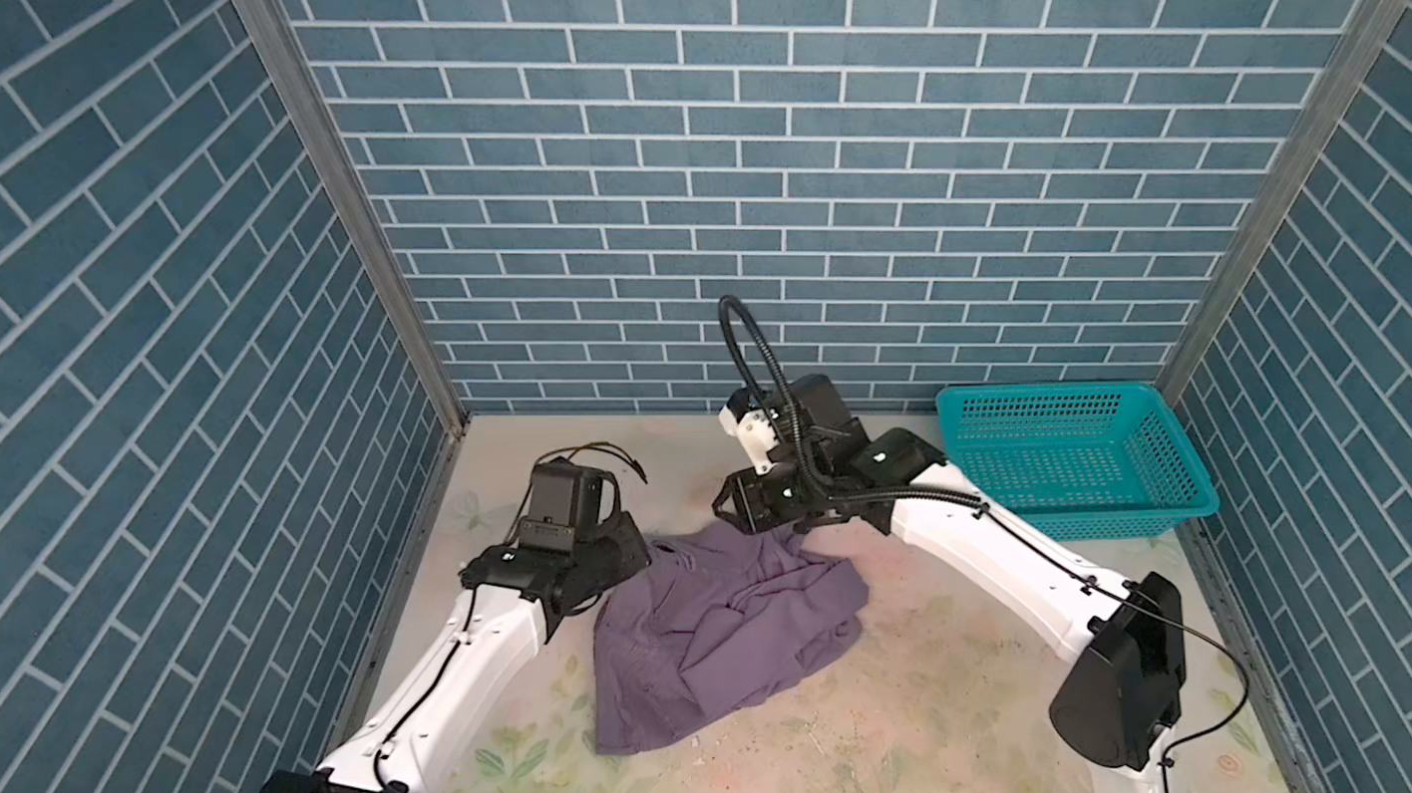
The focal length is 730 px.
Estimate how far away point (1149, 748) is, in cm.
55.7
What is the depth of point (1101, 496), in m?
1.14
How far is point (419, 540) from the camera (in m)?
1.14
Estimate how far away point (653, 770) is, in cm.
86.6
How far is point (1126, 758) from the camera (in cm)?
52.7
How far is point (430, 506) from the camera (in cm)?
117.5
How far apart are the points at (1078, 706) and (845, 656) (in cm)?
45.1
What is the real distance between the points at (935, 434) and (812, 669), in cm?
44.4
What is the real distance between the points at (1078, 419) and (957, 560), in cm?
70.2
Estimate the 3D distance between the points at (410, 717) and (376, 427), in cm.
70.8
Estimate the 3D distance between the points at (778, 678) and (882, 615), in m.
0.19
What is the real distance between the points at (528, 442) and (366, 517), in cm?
27.8
